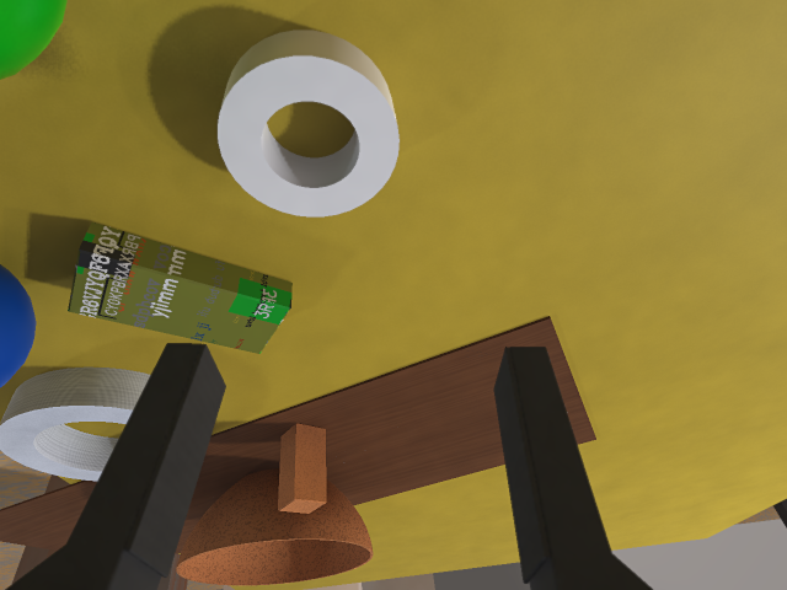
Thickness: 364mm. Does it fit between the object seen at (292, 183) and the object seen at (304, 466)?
No.
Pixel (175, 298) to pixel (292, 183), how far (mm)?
82mm.
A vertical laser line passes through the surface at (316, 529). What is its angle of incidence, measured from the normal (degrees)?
82 degrees.
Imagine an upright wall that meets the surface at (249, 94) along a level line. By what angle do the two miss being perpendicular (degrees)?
0 degrees.
